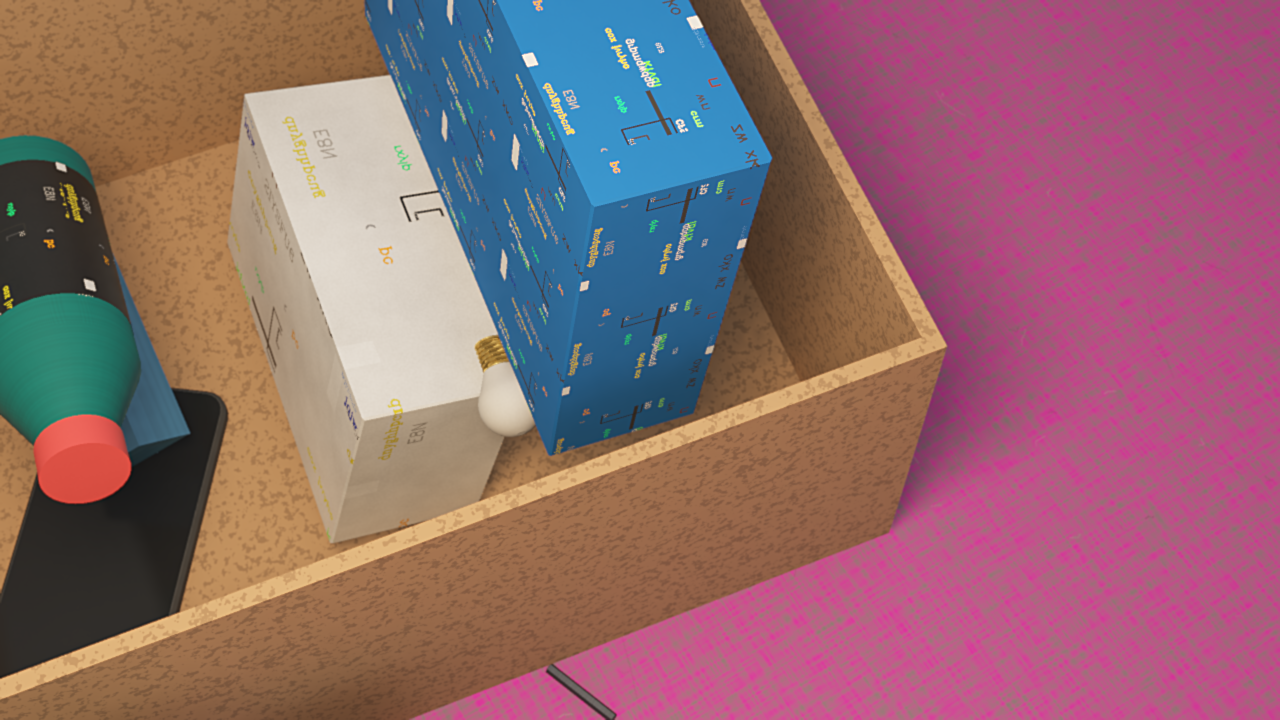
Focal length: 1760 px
Q1. From this vantage point, how far off is the box at (361, 305)? Tell me briefly.
A1. Seen from the camera, the box at (361, 305) lies at a depth of 66.1 centimeters.

Q2. From this vantage point, how far off is the bottle at (62, 322)? Tell me briefly.
A2. Seen from the camera, the bottle at (62, 322) lies at a depth of 60.5 centimeters.

Q3. From this vantage point, how far off is the spot at (126, 345)? Tell me briefly.
A3. Seen from the camera, the spot at (126, 345) lies at a depth of 62.0 centimeters.

